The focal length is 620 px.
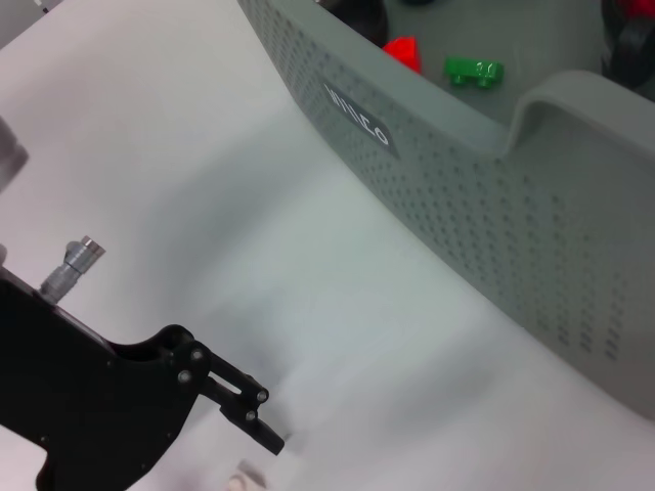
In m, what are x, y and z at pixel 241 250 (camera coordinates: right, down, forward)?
(-0.055, 0.001, 0.368)

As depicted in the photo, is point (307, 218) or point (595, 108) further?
point (307, 218)

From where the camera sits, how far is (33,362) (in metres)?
0.195

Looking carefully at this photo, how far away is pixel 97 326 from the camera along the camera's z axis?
0.375m

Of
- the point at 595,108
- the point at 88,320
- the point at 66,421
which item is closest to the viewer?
the point at 595,108

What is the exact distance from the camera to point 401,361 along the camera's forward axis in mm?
302

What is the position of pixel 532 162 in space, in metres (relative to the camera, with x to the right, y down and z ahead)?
(0.050, -0.021, 0.156)

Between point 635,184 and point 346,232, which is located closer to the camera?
point 635,184

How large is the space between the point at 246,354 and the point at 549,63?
23.6 cm

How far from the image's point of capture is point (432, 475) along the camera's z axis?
0.272 metres

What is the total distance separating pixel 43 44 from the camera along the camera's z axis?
0.549 m

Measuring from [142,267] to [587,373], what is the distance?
10.25 inches

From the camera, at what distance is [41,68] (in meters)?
0.532

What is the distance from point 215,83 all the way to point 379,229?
0.615ft

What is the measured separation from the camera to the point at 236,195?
15.36 inches

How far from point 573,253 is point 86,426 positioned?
0.164 metres

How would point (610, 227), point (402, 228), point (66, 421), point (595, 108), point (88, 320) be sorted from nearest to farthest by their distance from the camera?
1. point (595, 108)
2. point (610, 227)
3. point (66, 421)
4. point (402, 228)
5. point (88, 320)

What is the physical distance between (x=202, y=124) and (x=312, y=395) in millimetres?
218

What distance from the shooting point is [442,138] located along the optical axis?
0.194m

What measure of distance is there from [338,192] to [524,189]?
19.9cm

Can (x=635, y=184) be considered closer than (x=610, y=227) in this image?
Yes

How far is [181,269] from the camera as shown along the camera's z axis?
375mm

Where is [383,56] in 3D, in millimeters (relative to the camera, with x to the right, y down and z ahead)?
(15, -58, 190)
